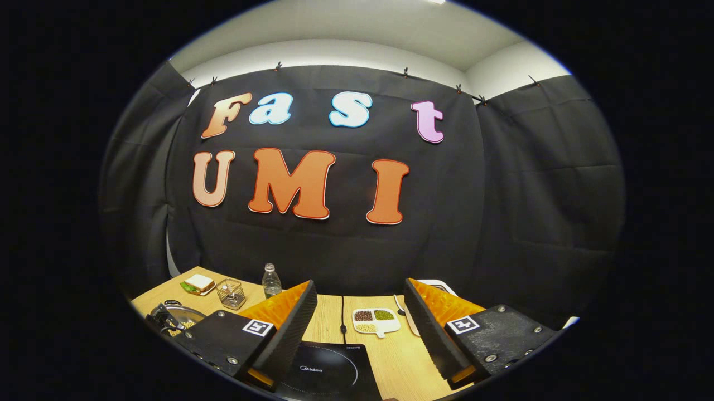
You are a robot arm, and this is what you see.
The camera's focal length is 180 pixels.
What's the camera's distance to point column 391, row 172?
641 mm

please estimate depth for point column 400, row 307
547 mm

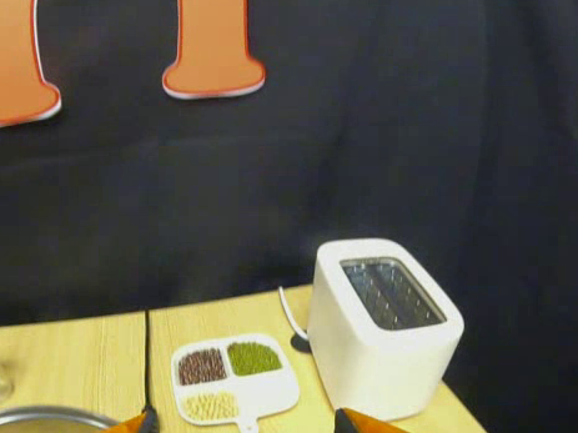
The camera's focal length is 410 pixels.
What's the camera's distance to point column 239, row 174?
549 mm

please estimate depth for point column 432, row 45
551 mm

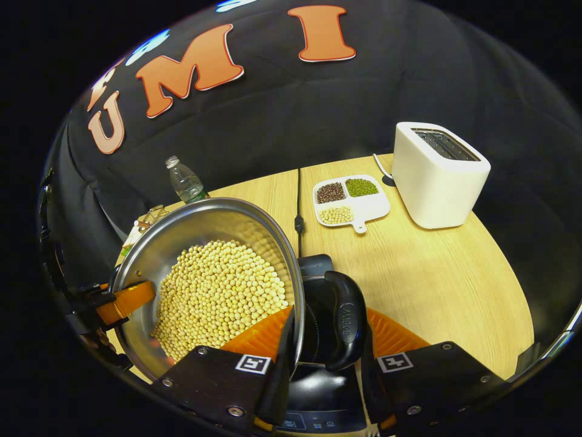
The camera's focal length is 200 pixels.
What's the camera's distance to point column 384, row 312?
212 mm

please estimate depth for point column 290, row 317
110 mm

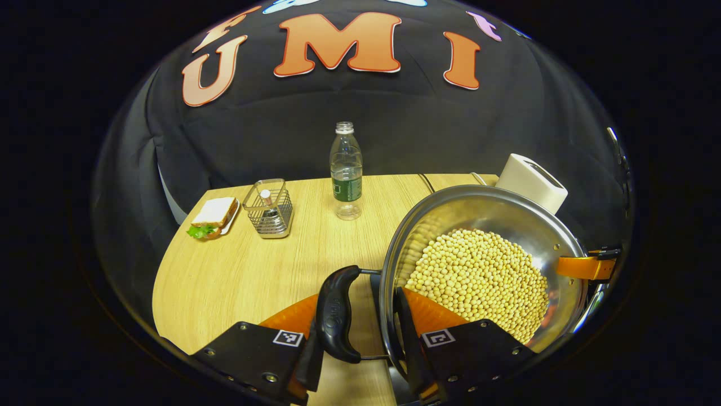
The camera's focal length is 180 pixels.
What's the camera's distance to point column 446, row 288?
149 mm

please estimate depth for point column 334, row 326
78 mm

